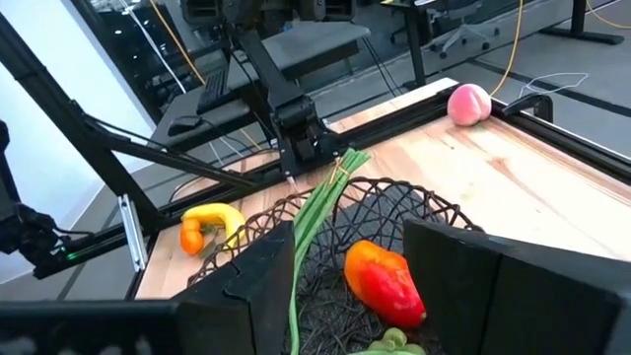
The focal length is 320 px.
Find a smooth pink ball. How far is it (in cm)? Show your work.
Location: (469, 99)
Opposite edges: (469, 84), (469, 125)
Span in pixels = 125 - 84 = 41 px
Physical span ~ 7.8 cm
Depth = focal length * physical span / span in pixels = 320 * 7.8 / 41 = 60.9 cm
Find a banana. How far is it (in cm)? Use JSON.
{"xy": [213, 213], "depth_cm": 61.5}
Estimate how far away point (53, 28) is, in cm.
269.4
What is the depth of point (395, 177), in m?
0.569
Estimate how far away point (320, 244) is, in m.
0.484
